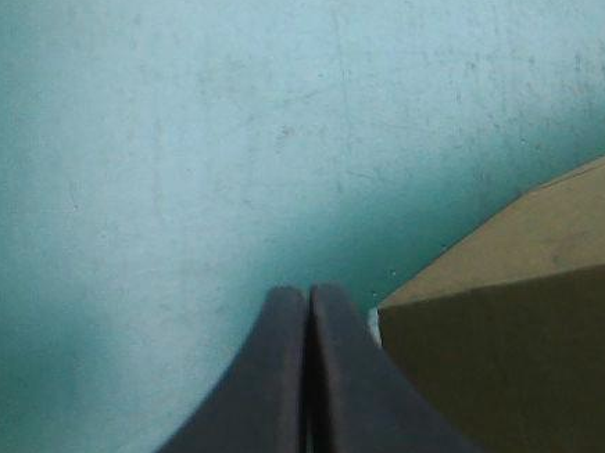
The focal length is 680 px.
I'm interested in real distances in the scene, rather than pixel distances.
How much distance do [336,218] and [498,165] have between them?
100 millimetres

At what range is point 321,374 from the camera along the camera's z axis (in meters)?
0.094

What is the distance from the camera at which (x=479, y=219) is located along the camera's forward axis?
34.6 centimetres

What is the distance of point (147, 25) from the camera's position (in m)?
0.292

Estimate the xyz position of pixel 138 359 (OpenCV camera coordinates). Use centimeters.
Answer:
(-6.3, 5.0, 26.9)

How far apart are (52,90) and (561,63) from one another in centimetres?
27.4

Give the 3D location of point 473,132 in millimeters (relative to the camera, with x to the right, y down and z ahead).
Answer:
(89, -49, 352)

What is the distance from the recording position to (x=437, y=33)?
35.3cm

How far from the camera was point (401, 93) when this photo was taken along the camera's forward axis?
1.109 feet

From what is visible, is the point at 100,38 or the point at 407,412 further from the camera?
the point at 100,38

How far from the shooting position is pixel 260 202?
29.9 cm

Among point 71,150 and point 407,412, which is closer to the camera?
point 407,412

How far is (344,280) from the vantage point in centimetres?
31.0

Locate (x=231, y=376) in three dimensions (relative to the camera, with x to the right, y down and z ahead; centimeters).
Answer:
(-0.9, 1.9, 8.9)

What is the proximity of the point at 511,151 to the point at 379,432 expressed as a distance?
30.7 cm

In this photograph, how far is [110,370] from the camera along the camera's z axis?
265mm

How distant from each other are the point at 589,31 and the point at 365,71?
15.6 centimetres

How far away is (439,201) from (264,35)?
0.117 m

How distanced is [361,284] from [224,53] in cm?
12.2

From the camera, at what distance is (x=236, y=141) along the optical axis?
0.983 feet
